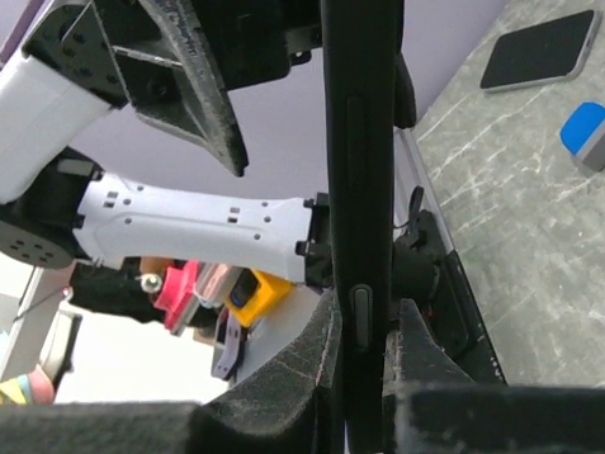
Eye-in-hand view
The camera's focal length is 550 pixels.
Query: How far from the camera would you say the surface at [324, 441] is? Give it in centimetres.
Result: 8.5
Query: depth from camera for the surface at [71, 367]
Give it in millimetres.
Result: 2844
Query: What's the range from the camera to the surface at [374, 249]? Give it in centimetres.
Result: 11.0
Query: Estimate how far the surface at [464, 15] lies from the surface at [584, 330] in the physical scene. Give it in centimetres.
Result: 45.6
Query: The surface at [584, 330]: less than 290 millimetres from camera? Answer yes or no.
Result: no
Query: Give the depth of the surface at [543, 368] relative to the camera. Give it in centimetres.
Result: 38.8
